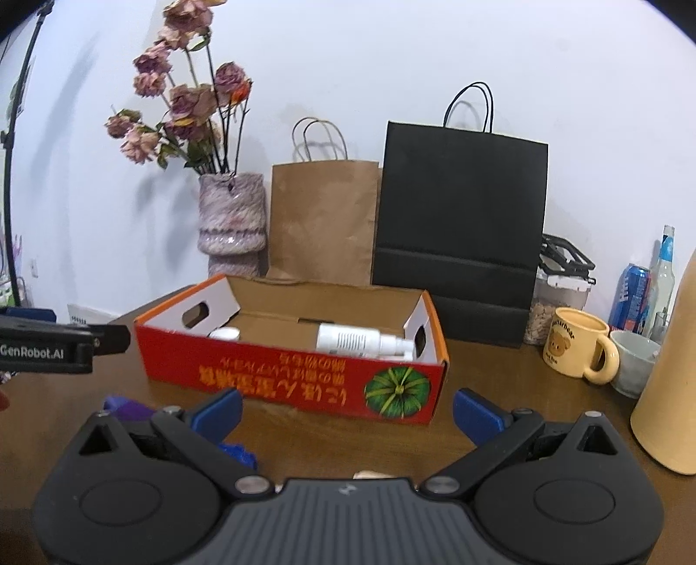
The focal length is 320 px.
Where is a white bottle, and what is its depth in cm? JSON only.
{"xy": [339, 340], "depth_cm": 30.7}
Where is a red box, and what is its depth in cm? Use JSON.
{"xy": [279, 316], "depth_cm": 52.1}
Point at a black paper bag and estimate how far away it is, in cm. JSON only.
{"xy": [462, 201], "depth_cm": 43.2}
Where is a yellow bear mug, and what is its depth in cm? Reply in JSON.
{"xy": [578, 338], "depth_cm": 36.3}
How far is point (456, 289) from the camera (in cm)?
47.0
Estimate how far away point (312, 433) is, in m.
0.276
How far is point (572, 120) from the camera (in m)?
0.415
